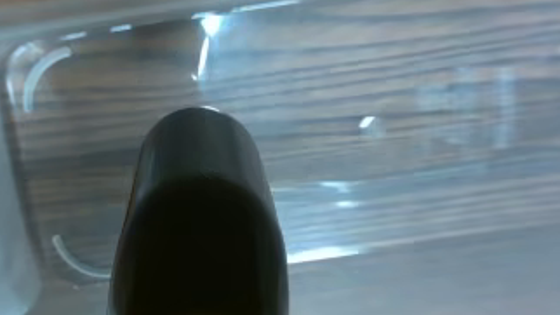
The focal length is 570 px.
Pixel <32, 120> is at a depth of 22.0 cm.
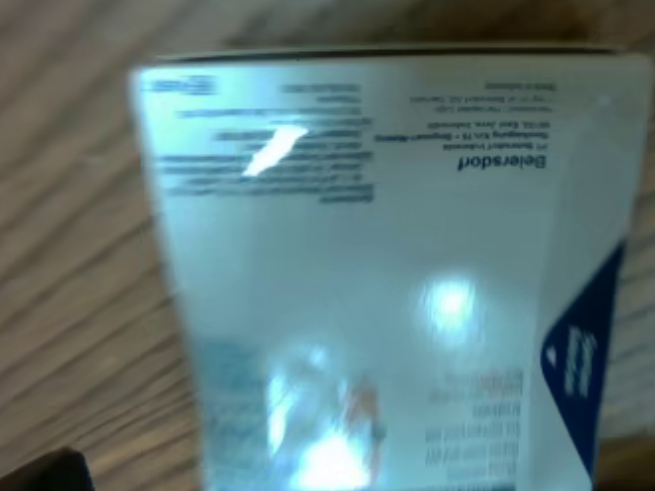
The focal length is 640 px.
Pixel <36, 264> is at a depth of 16.6 cm.
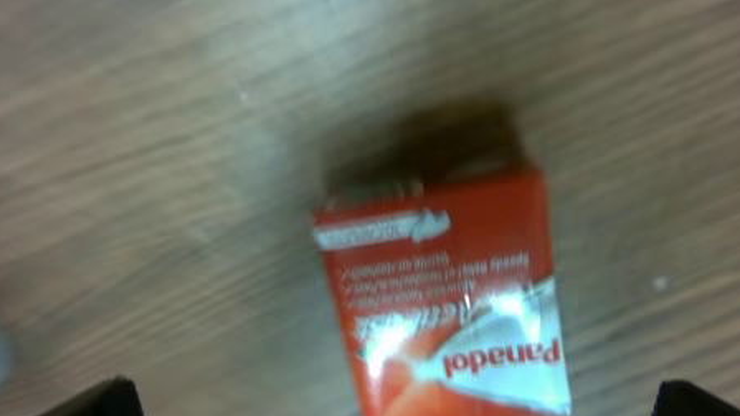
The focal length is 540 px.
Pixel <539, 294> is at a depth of 16.7 cm.
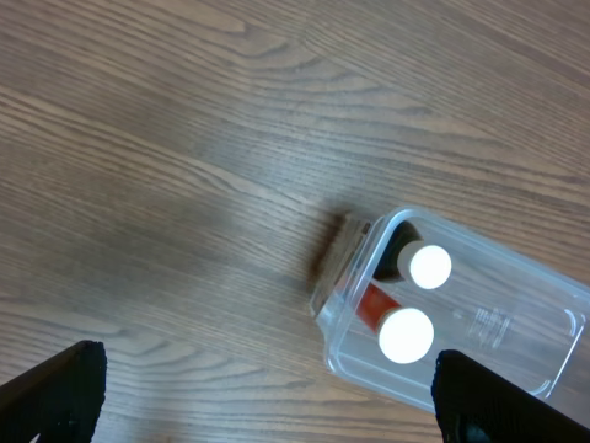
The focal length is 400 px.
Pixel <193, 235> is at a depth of 34.6 cm.
